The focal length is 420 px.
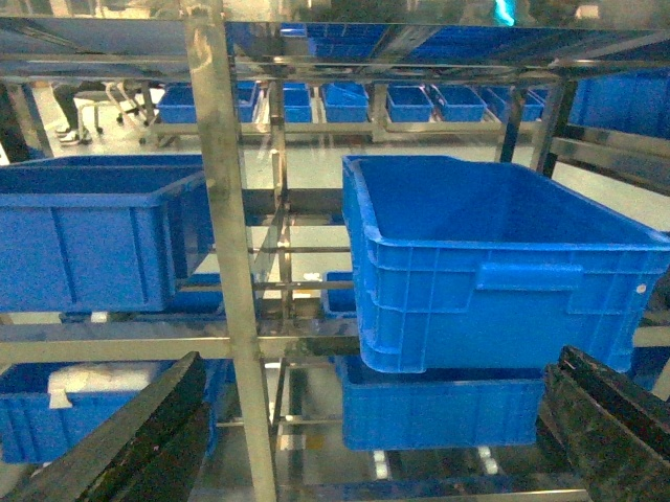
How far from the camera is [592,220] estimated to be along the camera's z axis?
56.7 cm

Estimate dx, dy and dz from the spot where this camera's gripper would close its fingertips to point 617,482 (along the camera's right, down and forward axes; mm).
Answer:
(44, 20, -19)

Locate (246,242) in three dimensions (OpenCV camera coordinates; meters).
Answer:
(-0.113, -0.023, 0.494)

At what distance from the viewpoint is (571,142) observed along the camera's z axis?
41.50 inches

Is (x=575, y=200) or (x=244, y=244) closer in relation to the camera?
(x=244, y=244)

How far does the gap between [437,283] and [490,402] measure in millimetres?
538

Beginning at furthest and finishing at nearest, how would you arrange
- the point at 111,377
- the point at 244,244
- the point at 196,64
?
1. the point at 111,377
2. the point at 244,244
3. the point at 196,64

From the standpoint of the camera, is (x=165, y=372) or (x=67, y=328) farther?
(x=67, y=328)

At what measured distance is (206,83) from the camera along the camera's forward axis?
40.4 cm

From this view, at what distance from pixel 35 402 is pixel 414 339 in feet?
2.485

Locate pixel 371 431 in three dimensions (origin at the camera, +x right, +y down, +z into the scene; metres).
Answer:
(0.057, 0.349, 0.868)

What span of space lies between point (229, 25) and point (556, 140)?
99.4 centimetres

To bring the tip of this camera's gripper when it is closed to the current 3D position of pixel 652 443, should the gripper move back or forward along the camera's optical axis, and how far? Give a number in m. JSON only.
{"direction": "back", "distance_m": 0.027}

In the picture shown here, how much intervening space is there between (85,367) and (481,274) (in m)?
0.782

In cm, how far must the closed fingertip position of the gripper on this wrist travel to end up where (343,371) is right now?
78.3

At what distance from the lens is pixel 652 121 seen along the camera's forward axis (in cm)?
91.9

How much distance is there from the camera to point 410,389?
82.8 cm

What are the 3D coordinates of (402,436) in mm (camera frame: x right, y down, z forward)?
(123, 365, 880)

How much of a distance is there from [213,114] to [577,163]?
99.8cm

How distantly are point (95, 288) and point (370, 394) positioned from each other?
51.4 cm

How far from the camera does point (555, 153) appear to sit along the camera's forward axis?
1.123m

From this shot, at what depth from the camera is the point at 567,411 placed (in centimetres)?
9.7

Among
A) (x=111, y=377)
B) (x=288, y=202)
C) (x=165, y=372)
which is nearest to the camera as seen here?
(x=165, y=372)

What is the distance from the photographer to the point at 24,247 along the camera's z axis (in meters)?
0.562

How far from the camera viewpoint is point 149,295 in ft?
1.947

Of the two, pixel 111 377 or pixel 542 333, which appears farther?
pixel 111 377

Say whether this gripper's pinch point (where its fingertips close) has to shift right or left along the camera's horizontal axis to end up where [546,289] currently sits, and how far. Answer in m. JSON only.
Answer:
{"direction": "right", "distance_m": 0.193}
